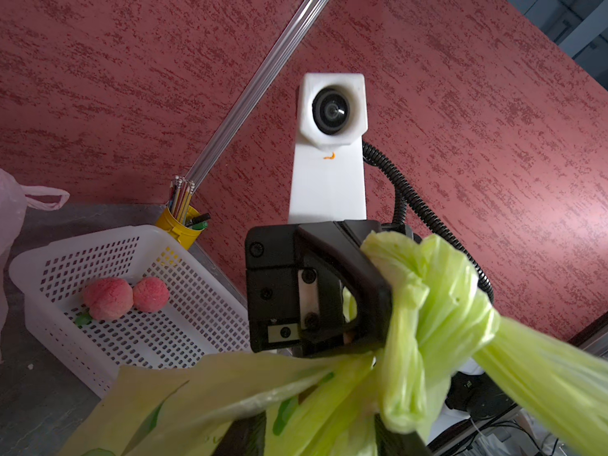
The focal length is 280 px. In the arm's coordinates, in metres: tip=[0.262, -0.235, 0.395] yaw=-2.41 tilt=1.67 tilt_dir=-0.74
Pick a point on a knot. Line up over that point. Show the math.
Knot: pixel (438, 317)
Where the gripper would land: (320, 403)
Error right in the image ≈ 0.000 m
Error up in the image ≈ -0.008 m (measured in the arm's xy plane; from this camera angle, the point appears above the landing spot)
Image right, in the arm's axes = (cos(yaw), sin(yaw)) = (cos(-2.41), sin(-2.41)) = (-0.744, -0.668)
Image up, in the arm's axes = (-sin(yaw), cos(yaw)) = (0.668, -0.744)
Move = error right × image right + error up × image up = 0.000 × (-0.744, -0.668) + (-0.008) × (0.668, -0.744) = (-0.005, 0.006) m
Goal = tip + move = (0.262, -0.235) + (-0.005, 0.006) = (0.257, -0.229) m
Length of the move = √((-0.005)² + 0.006²) = 0.008 m
Lined up before moving (within 0.02 m)? 0.008 < 0.02, so yes
